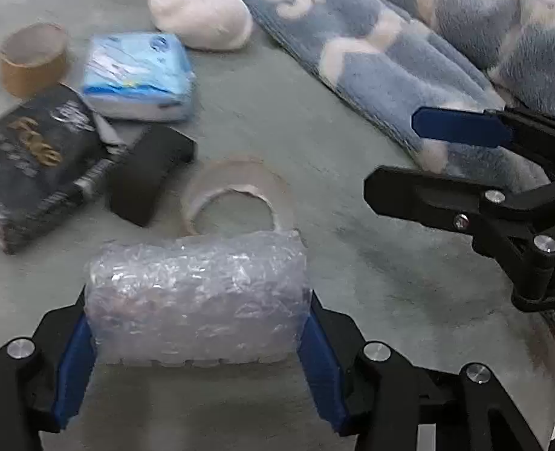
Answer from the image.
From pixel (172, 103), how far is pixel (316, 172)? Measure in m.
0.083 m.
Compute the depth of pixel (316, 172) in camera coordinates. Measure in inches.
7.7 in.
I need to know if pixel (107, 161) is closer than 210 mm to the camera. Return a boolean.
True
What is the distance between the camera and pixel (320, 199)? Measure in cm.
18.6 cm.
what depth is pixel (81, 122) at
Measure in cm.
13.9 cm.
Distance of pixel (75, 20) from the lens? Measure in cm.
21.3 cm.
